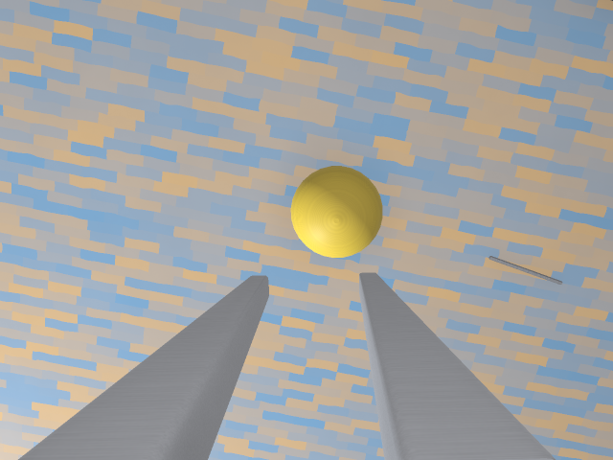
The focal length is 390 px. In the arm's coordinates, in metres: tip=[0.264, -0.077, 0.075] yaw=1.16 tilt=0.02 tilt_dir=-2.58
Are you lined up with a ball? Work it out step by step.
Ball: at (336, 212)
Going straight down, the gripper lands at: (323, 233)
Error right in the image ≈ 0.009 m
Error up in the image ≈ 0.014 m
Image right, in the arm's axes = (cos(yaw), sin(yaw)) = (cos(1.16), sin(1.16)) = (0.399, 0.917)
Image up, in the arm's axes = (-sin(yaw), cos(yaw)) = (-0.917, 0.399)
Move = error right × image right + error up × image up = 0.009 × (0.399, 0.917) + 0.014 × (-0.917, 0.399) = (-0.009, 0.014) m
Target = tip + move = (0.264, -0.077) + (-0.009, 0.014) = (0.255, -0.063) m
Distance to move = √((-0.009)² + 0.014²) = 0.017 m
Lined up (within 0.02 m)? 0.017 < 0.02, so yes
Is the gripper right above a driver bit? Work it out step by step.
Driver bit: at (525, 270)
Going straight down, the gripper lands at: (323, 233)
Error right in the image ≈ 0.164 m
Error up in the image ≈ -0.049 m
Image right, in the arm's axes = (cos(yaw), sin(yaw)) = (cos(1.16), sin(1.16)) = (0.399, 0.917)
Image up, in the arm's axes = (-sin(yaw), cos(yaw)) = (-0.917, 0.399)
Move = error right × image right + error up × image up = 0.164 × (0.399, 0.917) + (-0.049) × (-0.917, 0.399) = (0.110, 0.131) m
Target = tip + move = (0.264, -0.077) + (0.110, 0.131) = (0.374, 0.054) m
Distance to move = √(0.110² + 0.131²) = 0.171 m
Lined up (within 0.02 m)? 0.171 ≥ 0.02, so no
